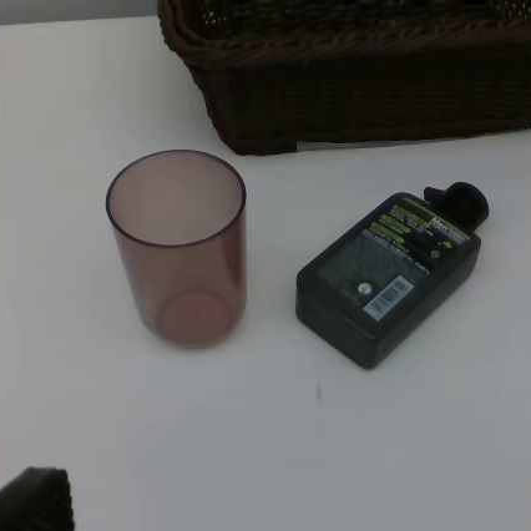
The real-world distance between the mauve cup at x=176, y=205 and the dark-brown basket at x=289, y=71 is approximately 12 centimetres.
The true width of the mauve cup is 7 centimetres.
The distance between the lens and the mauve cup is 42 centimetres.
